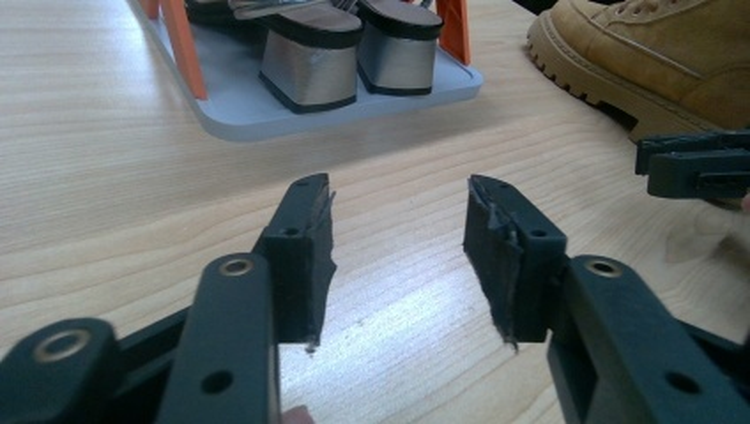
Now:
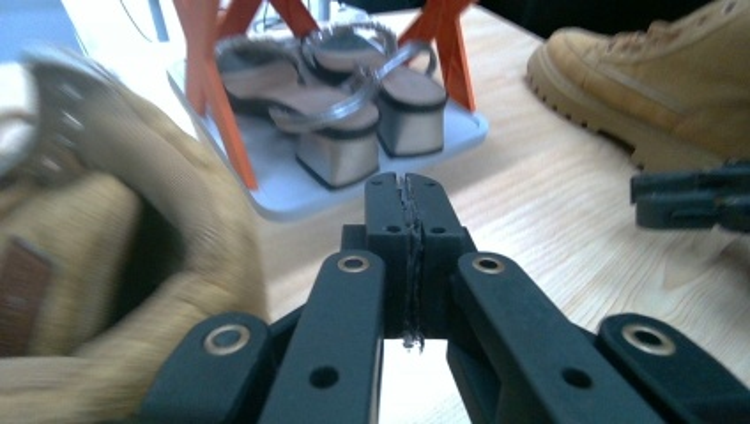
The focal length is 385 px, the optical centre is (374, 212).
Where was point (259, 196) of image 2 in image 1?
[207, 108]
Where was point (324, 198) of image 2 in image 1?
[288, 120]
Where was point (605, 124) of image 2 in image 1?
[607, 95]
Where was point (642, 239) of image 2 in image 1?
[642, 212]
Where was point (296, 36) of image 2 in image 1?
out of view
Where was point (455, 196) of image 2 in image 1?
[441, 143]
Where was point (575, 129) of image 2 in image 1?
[574, 100]
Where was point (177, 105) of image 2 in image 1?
[129, 14]
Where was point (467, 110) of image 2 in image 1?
[461, 63]
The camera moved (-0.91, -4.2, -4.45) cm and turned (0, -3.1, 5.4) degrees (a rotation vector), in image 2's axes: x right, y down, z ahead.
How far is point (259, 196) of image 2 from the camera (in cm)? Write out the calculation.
Match in image 1: (207, 108)
Lens distortion: small
Corrected for the turn = (207, 108) rotated by (0, 3.1, -5.4) degrees = (222, 125)
Shift in y = 125 - 196 = -71 px
Pixels from centre = 125 - 212 = -87 px
Depth = (focal length · move down - pixels from centre · move ahead) / shift = (385 · (-4.2) - (-87) · (-4.45)) / (-71) = (-1617 - 387.15) / (-71) = -2004.15 / (-71) = 28.2 cm
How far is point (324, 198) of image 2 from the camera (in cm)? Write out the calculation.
Match in image 1: (288, 120)
Lens distortion: small
Corrected for the turn = (288, 120) rotated by (0, 3.1, -5.4) degrees = (301, 128)
Shift in y = 128 - 198 = -70 px
Pixels from centre = 128 - 212 = -84 px
Depth = (focal length · move down - pixels from centre · move ahead) / shift = (385 · (-4.2) - (-84) · (-4.45)) / (-70) = (-1617 - 373.8) / (-70) = -1990.8 / (-70) = 28.4 cm
